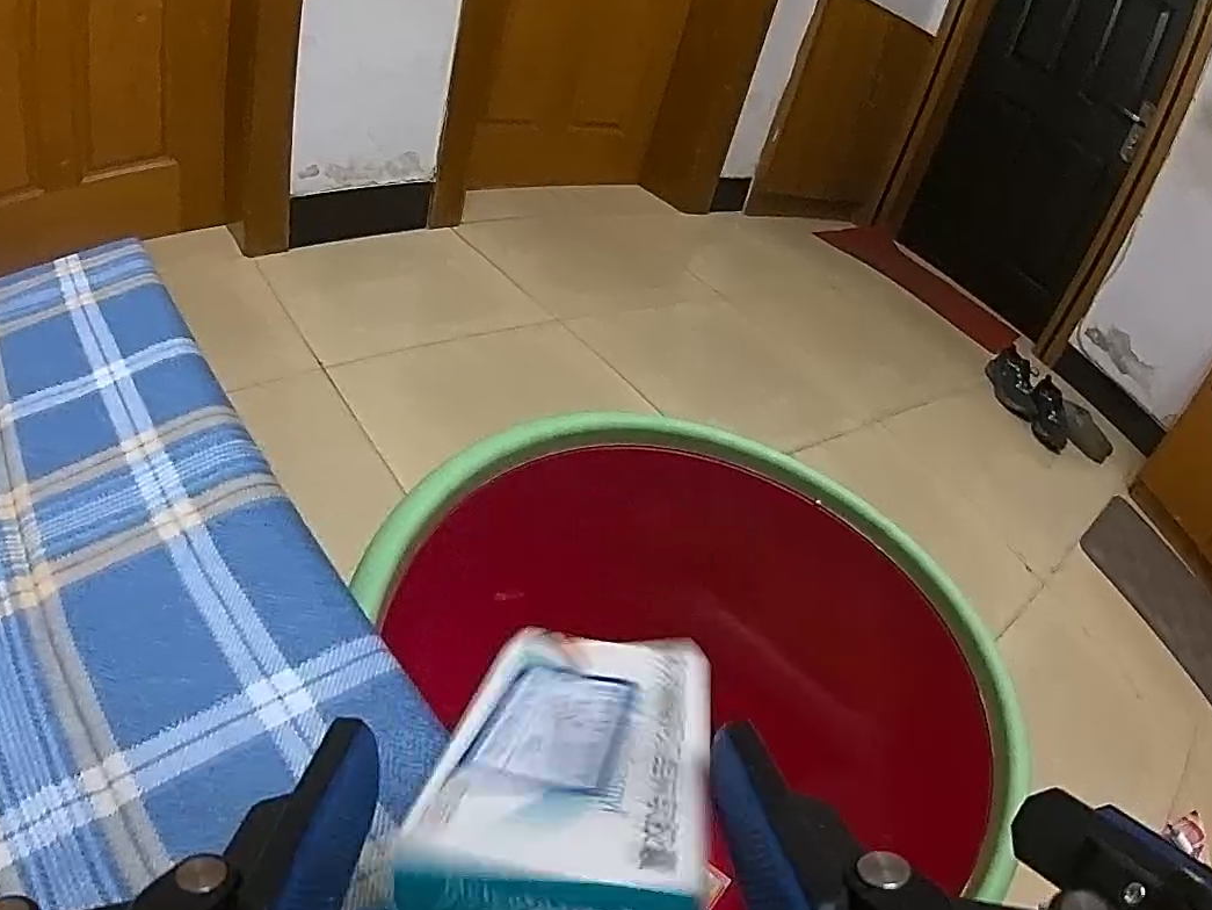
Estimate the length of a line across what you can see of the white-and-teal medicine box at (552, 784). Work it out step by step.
Physical span ≈ 4.4 cm
Opposite edges: (438, 763), (710, 814)
Span in the image = √((710 - 438)² + (814 - 763)²) = 277 px
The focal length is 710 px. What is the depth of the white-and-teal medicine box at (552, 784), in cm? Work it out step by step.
Distance from the camera = focal length · physical span / span in the image = 710 · 4.4 / 277 = 11.3 cm
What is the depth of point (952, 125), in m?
2.061
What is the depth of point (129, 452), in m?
0.198
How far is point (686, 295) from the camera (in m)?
1.600
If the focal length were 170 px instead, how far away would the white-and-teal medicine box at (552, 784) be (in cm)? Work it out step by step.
Distance from the camera = focal length · physical span / span in the image = 170 · 4.4 / 277 = 2.7 cm
